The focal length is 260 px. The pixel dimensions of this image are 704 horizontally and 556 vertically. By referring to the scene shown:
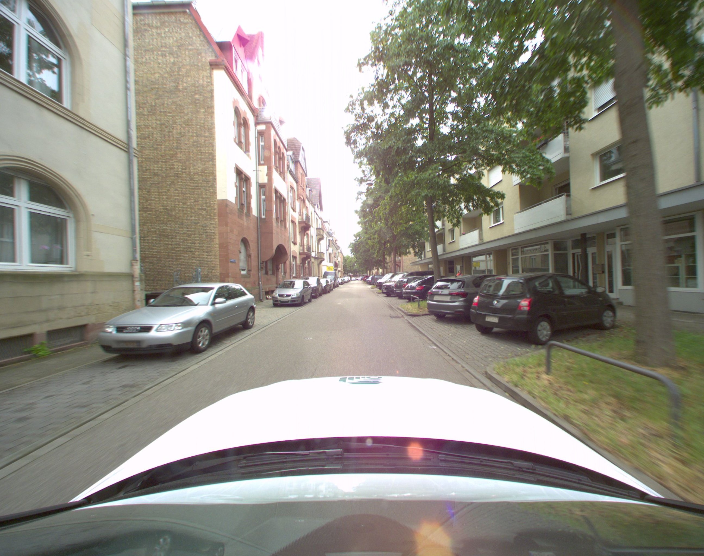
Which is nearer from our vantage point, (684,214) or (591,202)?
(684,214)

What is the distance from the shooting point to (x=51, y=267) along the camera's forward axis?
19.1ft

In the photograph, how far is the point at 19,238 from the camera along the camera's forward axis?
5390 millimetres

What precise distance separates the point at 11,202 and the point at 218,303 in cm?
416

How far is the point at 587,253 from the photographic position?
451 inches

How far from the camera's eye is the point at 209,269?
13.4 m

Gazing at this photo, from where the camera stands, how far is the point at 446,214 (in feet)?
50.3

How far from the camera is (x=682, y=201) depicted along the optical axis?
263 inches

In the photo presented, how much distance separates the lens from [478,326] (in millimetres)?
6732

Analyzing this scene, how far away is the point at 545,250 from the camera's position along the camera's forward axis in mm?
13683

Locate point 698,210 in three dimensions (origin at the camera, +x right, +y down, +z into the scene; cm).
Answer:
(974, -184, 751)

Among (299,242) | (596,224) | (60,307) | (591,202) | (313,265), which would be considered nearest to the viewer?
(60,307)

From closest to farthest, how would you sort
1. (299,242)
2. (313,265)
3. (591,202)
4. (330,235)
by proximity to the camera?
(591,202) → (299,242) → (313,265) → (330,235)

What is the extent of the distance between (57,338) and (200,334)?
330 cm

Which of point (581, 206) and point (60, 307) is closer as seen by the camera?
point (60, 307)

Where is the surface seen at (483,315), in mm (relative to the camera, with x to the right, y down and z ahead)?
(2977, 916, 6194)

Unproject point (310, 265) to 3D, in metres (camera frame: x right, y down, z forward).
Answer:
(-6.53, -1.45, 36.70)

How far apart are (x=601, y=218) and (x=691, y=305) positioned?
3389 mm

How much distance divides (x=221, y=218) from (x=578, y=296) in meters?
14.4

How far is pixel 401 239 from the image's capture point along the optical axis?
81.6ft

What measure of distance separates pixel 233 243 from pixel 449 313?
11.4 m

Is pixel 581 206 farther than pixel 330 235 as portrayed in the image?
No

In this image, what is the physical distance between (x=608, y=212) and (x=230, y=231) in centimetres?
1575
